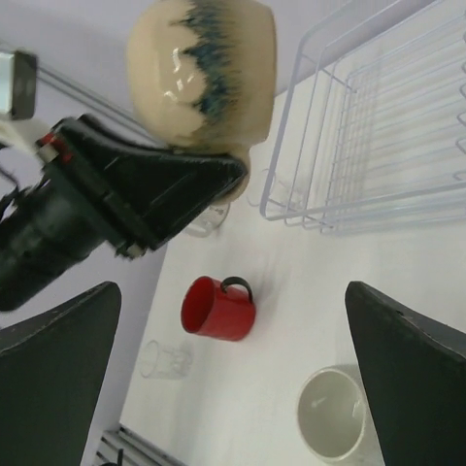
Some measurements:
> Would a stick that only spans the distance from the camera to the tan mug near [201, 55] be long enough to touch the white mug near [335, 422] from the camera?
No.
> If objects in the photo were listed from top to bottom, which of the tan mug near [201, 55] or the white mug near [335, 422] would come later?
The white mug.
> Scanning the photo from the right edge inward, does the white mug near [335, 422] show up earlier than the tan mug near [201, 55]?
Yes.
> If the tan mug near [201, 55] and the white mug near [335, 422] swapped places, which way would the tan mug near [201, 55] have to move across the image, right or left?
Right.
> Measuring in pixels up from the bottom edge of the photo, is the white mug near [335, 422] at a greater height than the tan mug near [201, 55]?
No.
